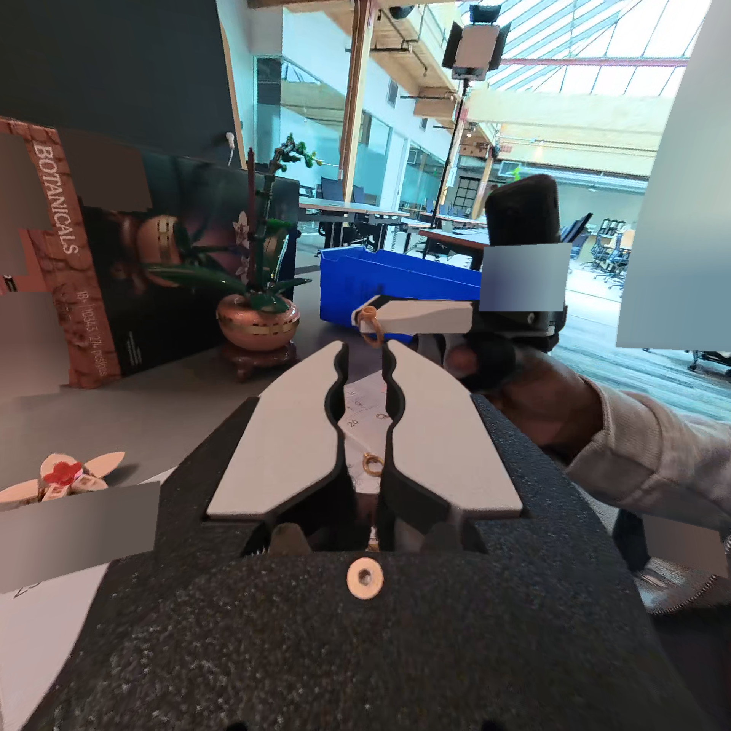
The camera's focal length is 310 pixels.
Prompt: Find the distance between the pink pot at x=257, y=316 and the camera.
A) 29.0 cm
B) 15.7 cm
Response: A

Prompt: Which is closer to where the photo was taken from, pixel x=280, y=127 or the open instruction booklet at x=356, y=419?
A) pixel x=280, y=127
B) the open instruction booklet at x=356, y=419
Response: B

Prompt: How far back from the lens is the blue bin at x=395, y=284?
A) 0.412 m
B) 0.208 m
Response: A

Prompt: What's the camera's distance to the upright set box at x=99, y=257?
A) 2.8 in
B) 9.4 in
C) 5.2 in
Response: B

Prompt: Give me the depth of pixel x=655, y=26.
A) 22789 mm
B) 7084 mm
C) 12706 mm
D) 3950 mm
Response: D

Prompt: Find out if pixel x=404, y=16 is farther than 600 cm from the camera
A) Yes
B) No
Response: B

